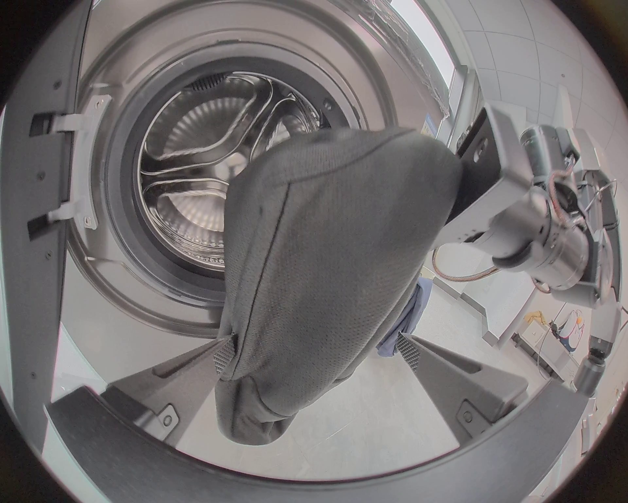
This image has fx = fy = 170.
Q1. Let me check the distance from the point at [445, 330] to the point at [351, 395]. Measure in cm. Roughly is fine.
A1. 103 cm.

Q2. What's the distance to the point at [461, 324] from the camera position? Measure in cm. Roughly is fine.
A2. 117 cm.

Q3. Could you estimate how far the point at [227, 116] is from the camera? Measure in cm. Roughly is fine.
A3. 31 cm.

Q4. At what distance from the camera does the point at [187, 206] appear? Measure in cm. Roughly is fine.
A4. 36 cm.

